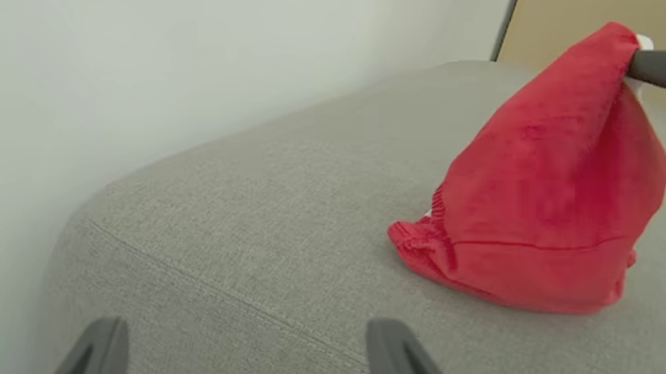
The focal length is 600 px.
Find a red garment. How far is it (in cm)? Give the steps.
Location: (552, 190)
Edge pixels: (489, 121), (634, 253)
Apparent size = sqrt((634 - 489)**2 + (253 - 121)**2) = 196 px
Physical size ~ 11.6 cm
Distance = focal length * physical size / apparent size = 600 * 11.6 / 196 = 35.5 cm
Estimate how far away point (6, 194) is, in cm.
53.0
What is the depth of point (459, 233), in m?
0.373
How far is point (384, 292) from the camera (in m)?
0.386
